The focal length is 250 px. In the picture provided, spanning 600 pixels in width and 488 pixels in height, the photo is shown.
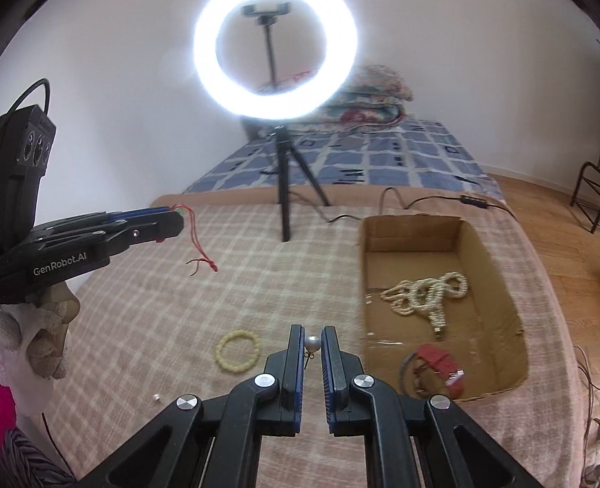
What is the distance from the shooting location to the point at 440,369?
16.5cm

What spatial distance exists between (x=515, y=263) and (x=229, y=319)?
462mm

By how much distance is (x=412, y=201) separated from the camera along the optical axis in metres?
0.49

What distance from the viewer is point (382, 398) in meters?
0.06

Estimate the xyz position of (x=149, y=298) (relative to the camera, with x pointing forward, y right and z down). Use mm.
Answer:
(378, -267, 91)

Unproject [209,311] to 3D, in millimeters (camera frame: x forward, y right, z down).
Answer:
(338, -132, 96)

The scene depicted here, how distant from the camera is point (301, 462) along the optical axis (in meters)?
0.17

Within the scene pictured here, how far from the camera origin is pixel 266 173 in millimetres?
750

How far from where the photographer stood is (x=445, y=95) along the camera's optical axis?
44.92 inches

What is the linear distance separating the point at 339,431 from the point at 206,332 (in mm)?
296

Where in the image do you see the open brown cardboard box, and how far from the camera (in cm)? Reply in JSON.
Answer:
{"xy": [504, 309], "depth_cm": 20.3}

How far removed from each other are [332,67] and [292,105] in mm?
90

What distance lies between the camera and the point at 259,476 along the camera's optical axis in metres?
0.16

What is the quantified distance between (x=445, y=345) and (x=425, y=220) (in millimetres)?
184

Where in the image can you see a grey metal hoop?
[403, 374]

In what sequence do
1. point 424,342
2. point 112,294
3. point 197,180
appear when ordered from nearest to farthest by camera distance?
point 424,342 < point 112,294 < point 197,180

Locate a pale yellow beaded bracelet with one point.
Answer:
(237, 351)

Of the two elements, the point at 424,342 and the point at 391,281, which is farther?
the point at 391,281

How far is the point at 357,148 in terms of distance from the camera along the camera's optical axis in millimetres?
857

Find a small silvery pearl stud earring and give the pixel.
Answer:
[311,343]

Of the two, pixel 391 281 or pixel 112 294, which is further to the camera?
pixel 112 294
